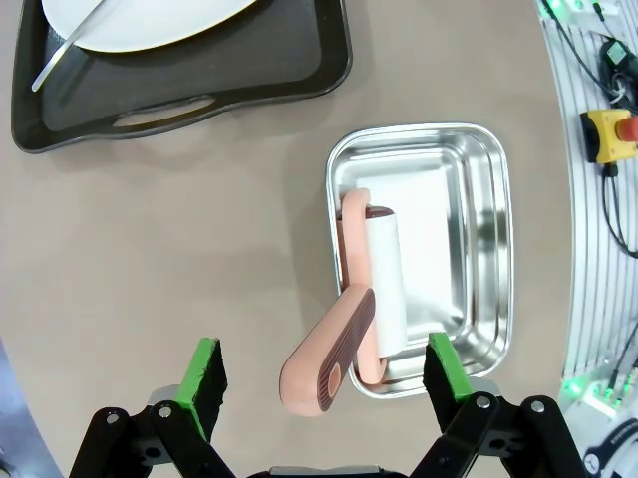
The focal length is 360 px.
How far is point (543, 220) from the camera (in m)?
0.291
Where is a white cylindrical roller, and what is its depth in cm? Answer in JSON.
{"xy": [384, 248], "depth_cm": 23.4}
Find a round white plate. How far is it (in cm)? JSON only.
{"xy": [125, 25], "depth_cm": 21.8}
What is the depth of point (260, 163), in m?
0.266
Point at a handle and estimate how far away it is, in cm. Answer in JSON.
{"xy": [313, 372], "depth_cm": 12.8}
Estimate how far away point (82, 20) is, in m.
0.212
